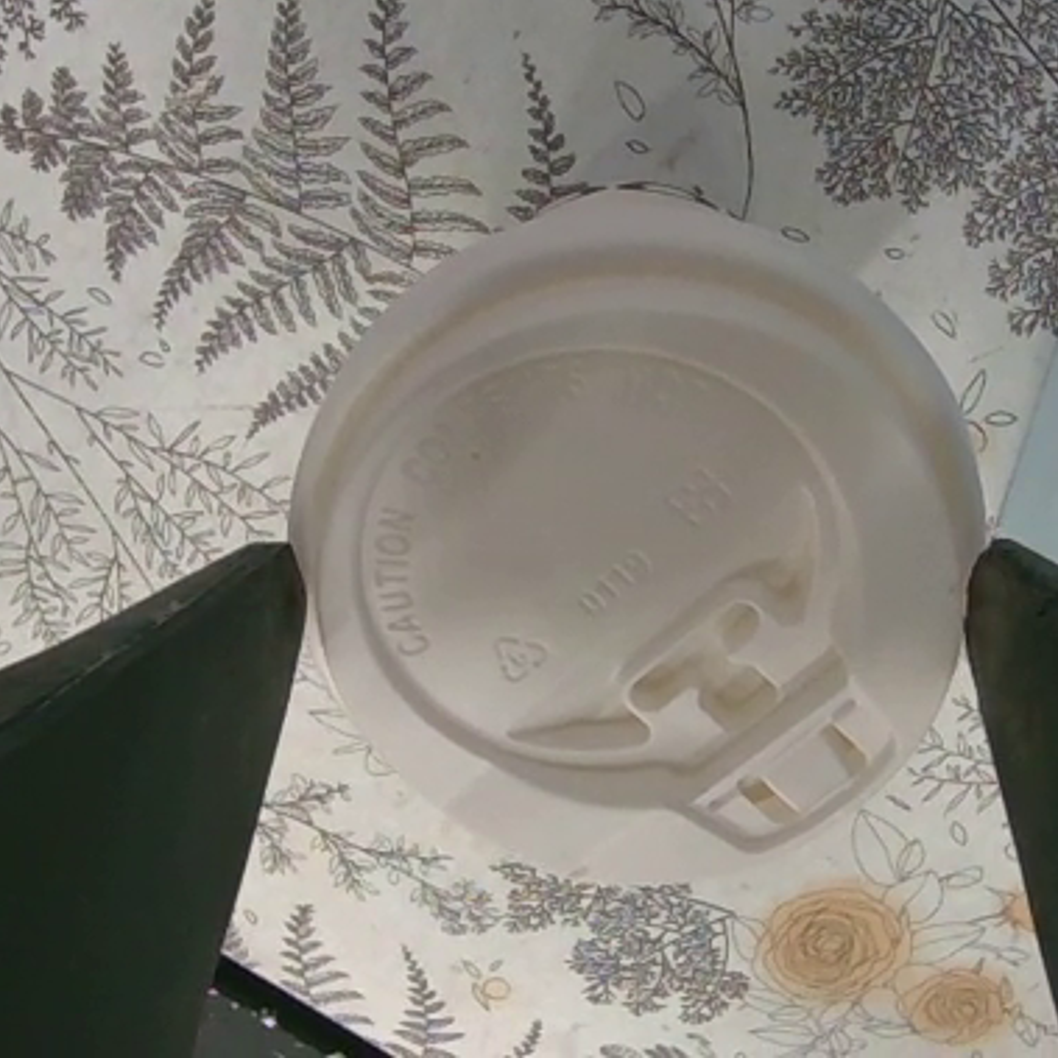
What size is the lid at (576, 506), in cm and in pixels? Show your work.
Real size: about 8.3 cm
Edge pixels: (342, 373), (936, 712)
Apparent size = sqrt((936 - 342)^2 + (712 - 373)^2) = 684 px
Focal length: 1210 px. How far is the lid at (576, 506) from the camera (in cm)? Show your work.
Distance = focal length * real size / apparent size = 1210 * 8.3 / 684 = 14.7 cm
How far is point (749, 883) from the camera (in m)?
0.312
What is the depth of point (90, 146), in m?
0.244
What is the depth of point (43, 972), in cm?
8.6
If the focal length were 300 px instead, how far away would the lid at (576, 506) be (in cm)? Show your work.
Distance = focal length * real size / apparent size = 300 * 8.3 / 684 = 3.6 cm
